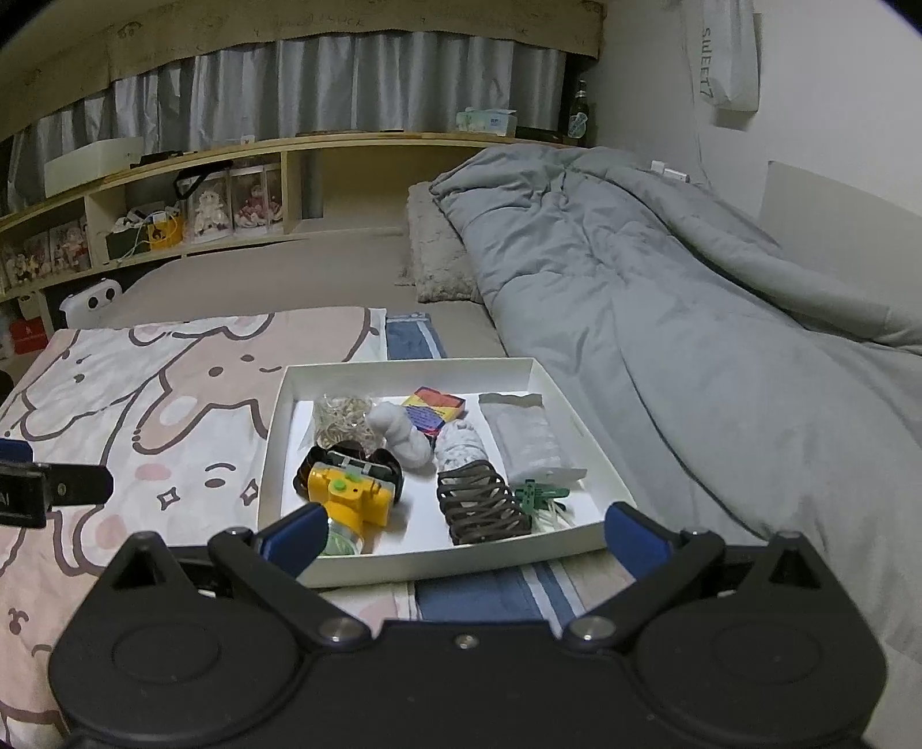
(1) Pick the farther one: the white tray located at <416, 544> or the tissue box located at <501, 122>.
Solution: The tissue box.
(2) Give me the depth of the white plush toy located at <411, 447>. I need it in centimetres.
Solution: 40.4 cm.
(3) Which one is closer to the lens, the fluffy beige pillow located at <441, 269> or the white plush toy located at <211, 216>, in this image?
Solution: The fluffy beige pillow.
